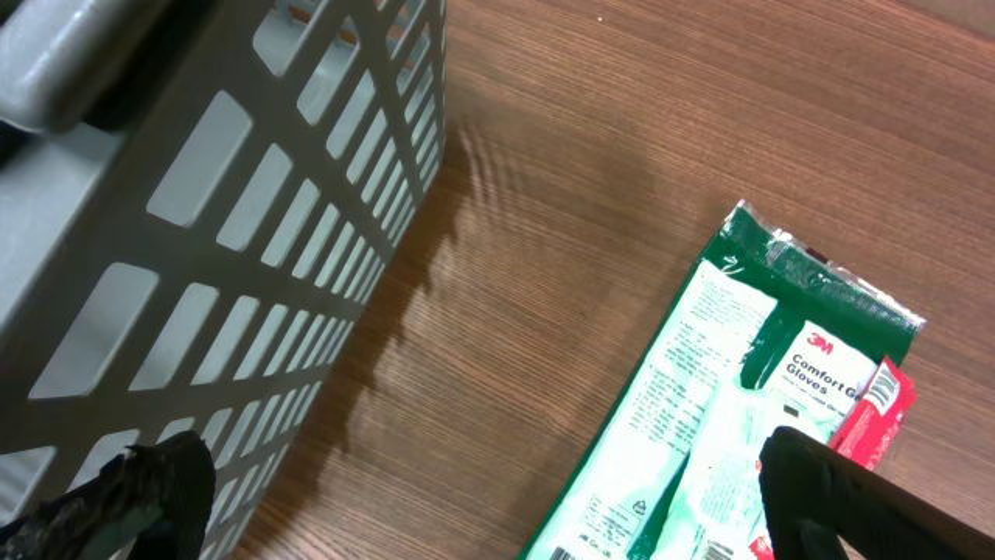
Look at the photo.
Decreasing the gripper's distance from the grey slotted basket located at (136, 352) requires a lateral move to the left.
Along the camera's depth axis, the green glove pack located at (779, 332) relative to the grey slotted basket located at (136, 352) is farther.
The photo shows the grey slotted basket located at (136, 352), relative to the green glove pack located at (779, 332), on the left.
